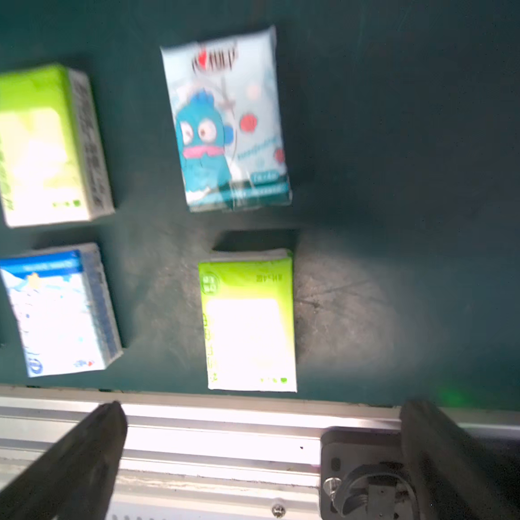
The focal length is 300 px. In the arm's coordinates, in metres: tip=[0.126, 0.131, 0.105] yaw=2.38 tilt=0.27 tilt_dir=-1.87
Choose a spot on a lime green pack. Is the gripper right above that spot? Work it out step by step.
Lime green pack: at (249, 324)
Going straight down, the gripper lands at: (274, 324)
Error right in the image ≈ -0.014 m
Error up in the image ≈ -0.001 m
Image right, in the arm's axes = (cos(yaw), sin(yaw)) = (cos(2.38), sin(2.38)) = (-0.724, 0.690)
Image up, in the arm's axes = (-sin(yaw), cos(yaw)) = (-0.690, -0.724)
Move = error right * image right + error up * image up = -0.014 * (-0.724, 0.690) + (-0.001) * (-0.690, -0.724) = (0.011, -0.009) m
New position = tip + move = (0.126, 0.131) + (0.011, -0.009) = (0.137, 0.122) m
Length of the move = sqrt(0.011^2 + (-0.009)^2) = 0.014 m
Lined up (within 0.02 m)? 0.014 < 0.02, so yes
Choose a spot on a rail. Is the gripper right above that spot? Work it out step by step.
Rail: at (199, 430)
Going straight down, the gripper lands at: (274, 324)
Error right in the image ≈ -0.055 m
Error up in the image ≈ -0.094 m
Image right, in the arm's axes = (cos(yaw), sin(yaw)) = (cos(2.38), sin(2.38)) = (-0.724, 0.690)
Image up, in the arm's axes = (-sin(yaw), cos(yaw)) = (-0.690, -0.724)
Move = error right * image right + error up * image up = -0.055 * (-0.724, 0.690) + (-0.094) * (-0.690, -0.724) = (0.105, 0.030) m
New position = tip + move = (0.126, 0.131) + (0.105, 0.030) = (0.231, 0.161) m
Length of the move = sqrt(0.105^2 + 0.030^2) = 0.109 m
Lined up (within 0.02 m)? 0.109 >= 0.02, so no
